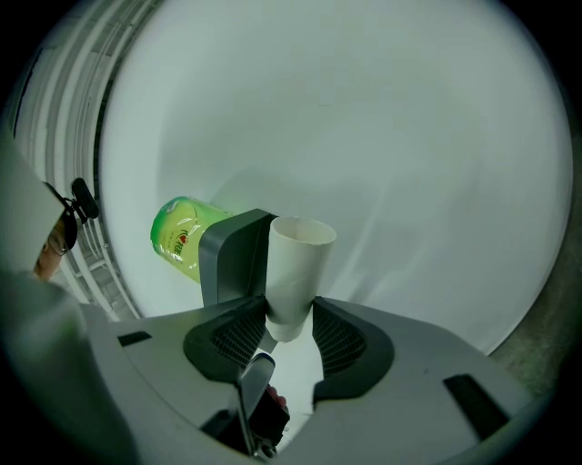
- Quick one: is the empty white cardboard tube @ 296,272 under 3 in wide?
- Yes
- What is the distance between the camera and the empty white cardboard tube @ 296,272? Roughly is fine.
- 0.08 m
